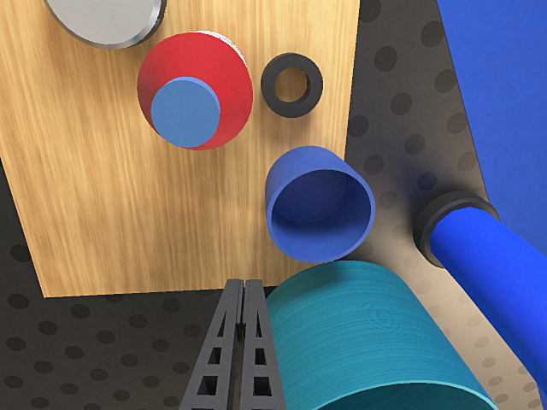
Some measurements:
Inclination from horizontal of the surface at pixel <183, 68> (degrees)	61°
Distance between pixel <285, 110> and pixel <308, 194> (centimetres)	9 centimeters
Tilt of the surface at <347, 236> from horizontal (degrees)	87°
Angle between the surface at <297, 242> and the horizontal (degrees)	87°
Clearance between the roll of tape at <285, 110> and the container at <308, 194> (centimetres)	3 centimeters
